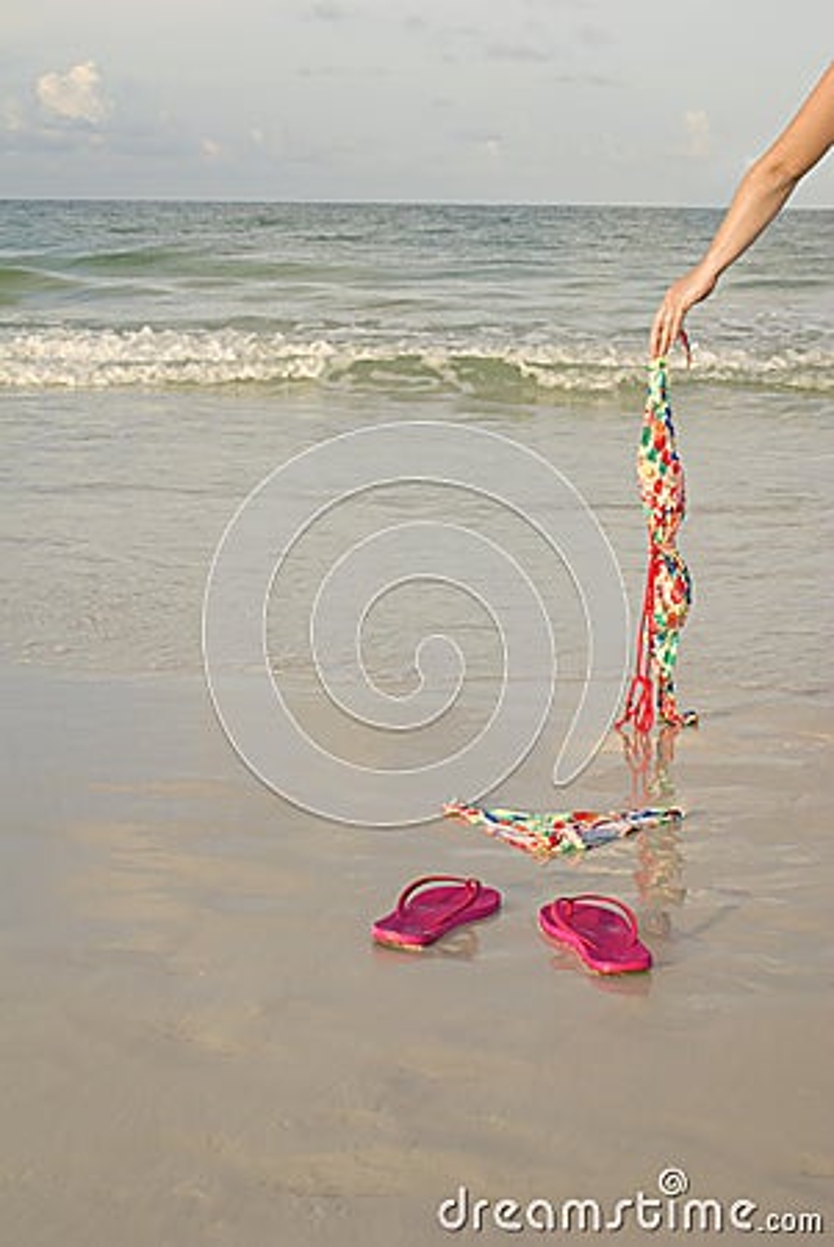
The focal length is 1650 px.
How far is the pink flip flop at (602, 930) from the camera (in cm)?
314.8
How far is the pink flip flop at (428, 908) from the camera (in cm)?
323.6
